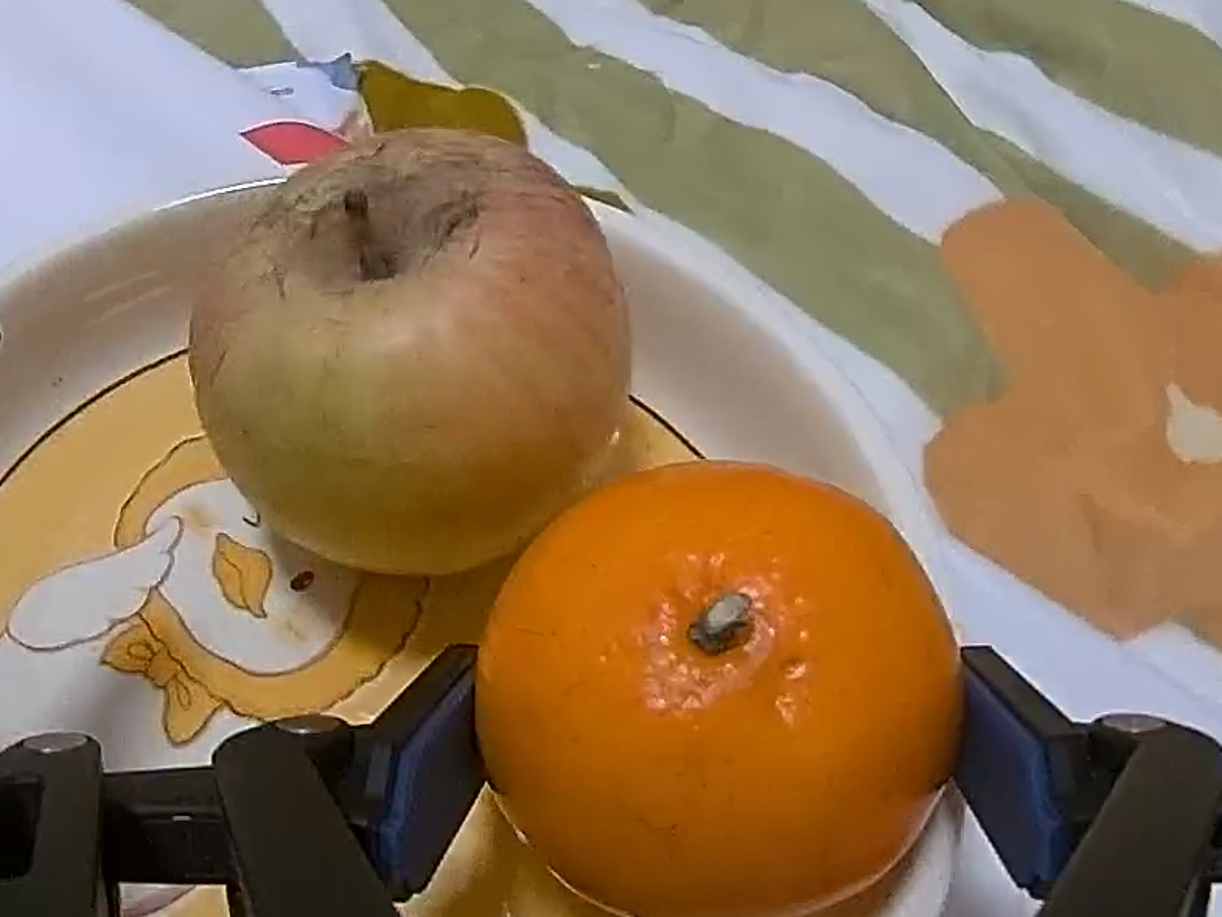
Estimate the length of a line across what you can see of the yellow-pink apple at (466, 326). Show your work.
Real size ~ 6.8 cm
Endpoints: (222, 468), (607, 246)
Size in the image = sqrt((607 - 222)**2 + (468 - 246)**2) = 444 px
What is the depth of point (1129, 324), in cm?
51.5
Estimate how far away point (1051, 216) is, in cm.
55.7
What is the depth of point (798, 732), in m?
0.111
